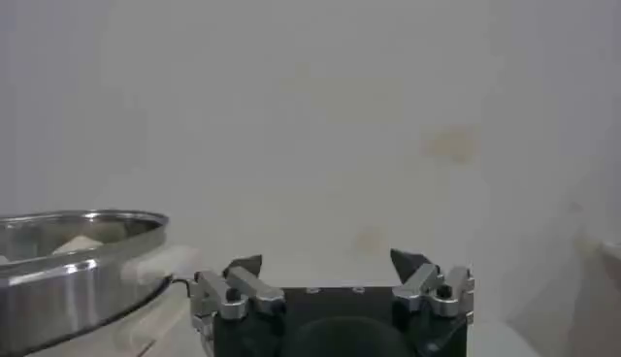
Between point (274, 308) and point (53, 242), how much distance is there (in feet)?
1.624

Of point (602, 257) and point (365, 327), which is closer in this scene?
point (365, 327)

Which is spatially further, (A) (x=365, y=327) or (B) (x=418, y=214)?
(B) (x=418, y=214)

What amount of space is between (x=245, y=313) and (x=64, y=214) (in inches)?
19.16

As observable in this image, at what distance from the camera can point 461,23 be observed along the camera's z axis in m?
0.562

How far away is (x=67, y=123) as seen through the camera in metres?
0.656

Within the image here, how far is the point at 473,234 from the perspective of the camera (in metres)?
0.590

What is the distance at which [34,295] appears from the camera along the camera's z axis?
0.248m

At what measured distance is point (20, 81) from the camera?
0.661 m

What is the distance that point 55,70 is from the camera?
64.8 cm

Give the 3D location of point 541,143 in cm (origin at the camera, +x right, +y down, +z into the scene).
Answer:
(41.5, -7.2, 56.6)

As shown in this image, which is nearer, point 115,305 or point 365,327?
point 365,327

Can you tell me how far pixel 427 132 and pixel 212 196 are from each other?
0.431 metres

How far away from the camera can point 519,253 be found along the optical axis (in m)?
0.585

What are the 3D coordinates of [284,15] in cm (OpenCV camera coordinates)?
(-5.2, -31.3, 58.7)

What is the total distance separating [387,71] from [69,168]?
684 mm

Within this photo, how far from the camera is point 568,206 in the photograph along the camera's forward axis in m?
0.570

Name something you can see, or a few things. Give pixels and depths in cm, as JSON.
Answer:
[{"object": "steamer", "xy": [67, 262], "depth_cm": 26.2}]
